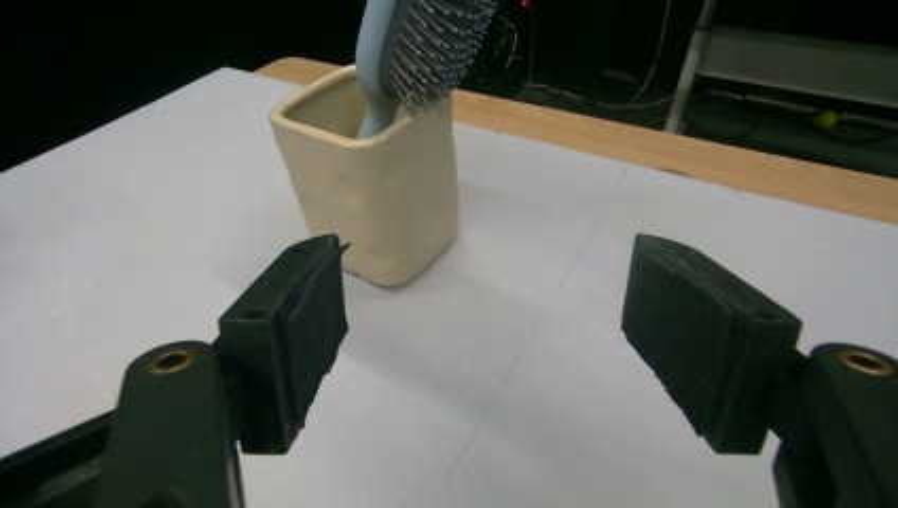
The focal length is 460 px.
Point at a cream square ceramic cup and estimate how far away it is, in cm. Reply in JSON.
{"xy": [375, 185], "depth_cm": 23.2}
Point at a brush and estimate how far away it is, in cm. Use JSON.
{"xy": [420, 34], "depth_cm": 20.7}
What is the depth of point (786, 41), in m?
1.283
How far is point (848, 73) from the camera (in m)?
1.262
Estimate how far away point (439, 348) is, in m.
0.259
